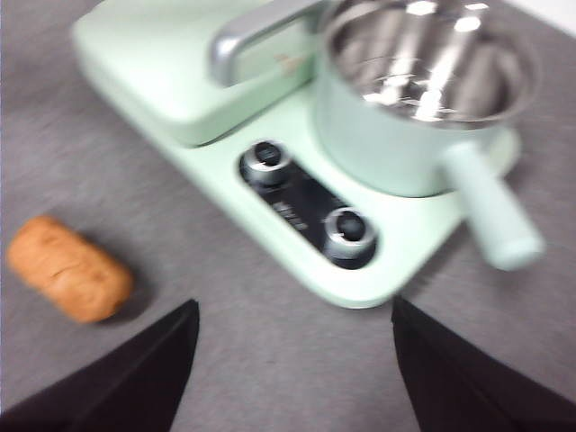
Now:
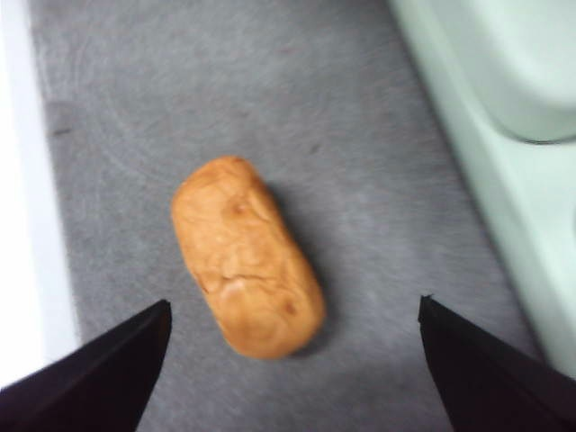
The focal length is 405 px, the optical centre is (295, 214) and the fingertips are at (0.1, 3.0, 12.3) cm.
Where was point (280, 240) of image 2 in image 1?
[77, 244]
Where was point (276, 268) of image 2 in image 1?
[80, 258]
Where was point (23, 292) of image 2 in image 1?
out of view
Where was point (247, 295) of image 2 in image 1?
[67, 279]
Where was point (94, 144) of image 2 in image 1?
out of view
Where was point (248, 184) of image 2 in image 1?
[48, 226]
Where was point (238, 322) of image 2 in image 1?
[68, 296]
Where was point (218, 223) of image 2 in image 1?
[36, 251]
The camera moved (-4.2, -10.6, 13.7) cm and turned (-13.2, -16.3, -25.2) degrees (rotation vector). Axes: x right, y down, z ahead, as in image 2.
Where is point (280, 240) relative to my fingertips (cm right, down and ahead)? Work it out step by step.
Match in image 1: (77, 244)
Lens distortion: small
Without the rotation = (77, 244) rotated by (13.2, 16.3, 25.2) degrees = (228, 88)
Disparity in y = 88 - 240 = -152 px
Pixels from centre = 88 - 214 = -126 px
Depth = (focal length * move down - pixels from centre * move ahead) / disparity = (405 * (-10.6) - (-126) * 13.7) / (-152) = (-4293 - (-1726.2)) / (-152) = -2566.8 / (-152) = 16.9 cm
Right of the camera = (x - centre x) * depth / focal length = (280 - 295) * 16.9 / 405 = -0.6 cm
Down from the camera = (y - centre y) * depth / focal length = (240 - 214) * 16.9 / 405 = 1.1 cm
Offset = (right, down, depth) - fingertips = (-0.6, 1.1, 16.9) - (0.1, 3.0, 12.3) = (-0.7, -1.9, 4.6) cm
Between the fingers? no
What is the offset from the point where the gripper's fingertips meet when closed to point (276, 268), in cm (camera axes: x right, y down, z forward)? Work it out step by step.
Match in image 1: (80, 258)
Lens distortion: small
Without the rotation = (80, 258) rotated by (13.2, 16.3, 25.2) degrees = (226, 102)
Disparity in y = 102 - 268 = -166 px
Pixels from centre = 102 - 214 = -112 px
Depth = (focal length * move down - pixels from centre * move ahead) / disparity = (405 * (-10.6) - (-112) * 13.7) / (-166) = (-4293 - (-1534.4)) / (-166) = -2758.6 / (-166) = 16.6 cm
Right of the camera = (x - centre x) * depth / focal length = (276 - 295) * 16.6 / 405 = -0.8 cm
Down from the camera = (y - centre y) * depth / focal length = (268 - 214) * 16.6 / 405 = 2.2 cm
Offset = (right, down, depth) - fingertips = (-0.8, 2.2, 16.6) - (0.1, 3.0, 12.3) = (-0.9, -0.8, 4.3) cm
Between the fingers? no
